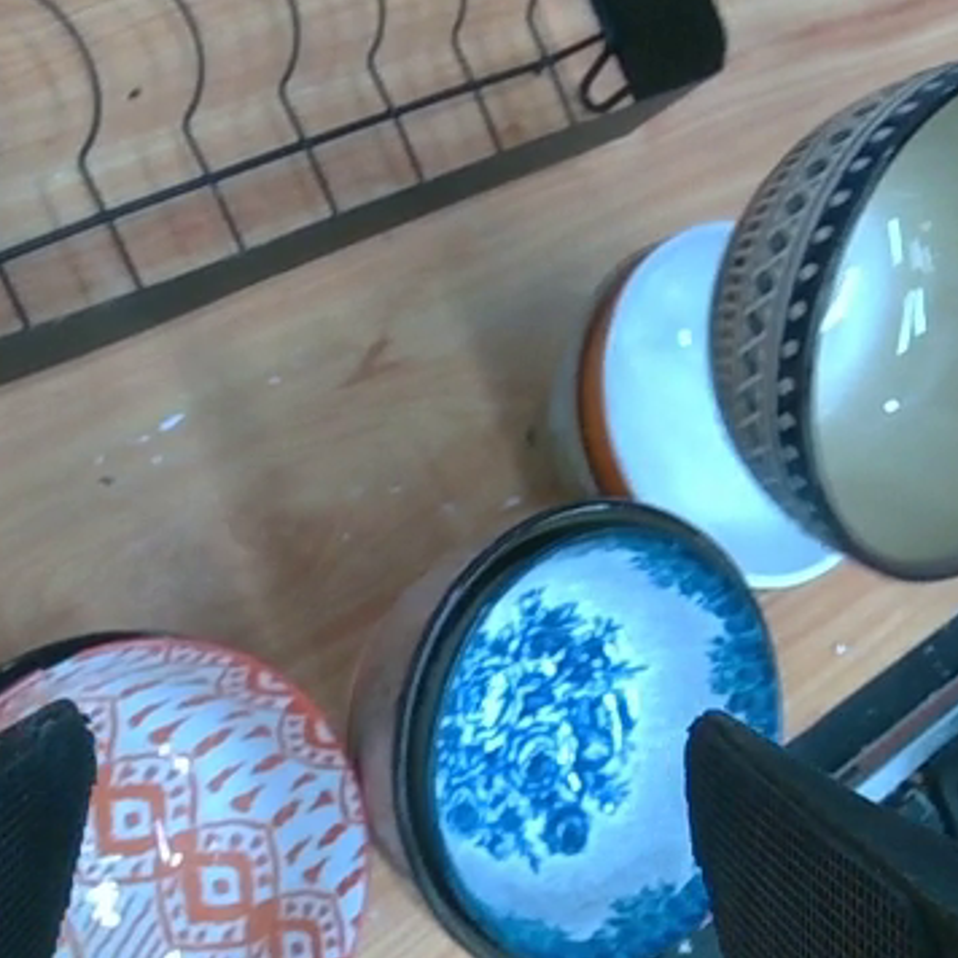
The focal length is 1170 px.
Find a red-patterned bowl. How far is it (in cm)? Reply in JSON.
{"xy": [222, 867], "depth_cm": 31.7}
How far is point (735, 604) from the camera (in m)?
0.328
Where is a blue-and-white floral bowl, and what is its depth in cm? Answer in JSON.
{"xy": [547, 666], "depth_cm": 35.1}
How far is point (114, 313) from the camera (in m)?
0.307
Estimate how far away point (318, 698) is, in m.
0.382
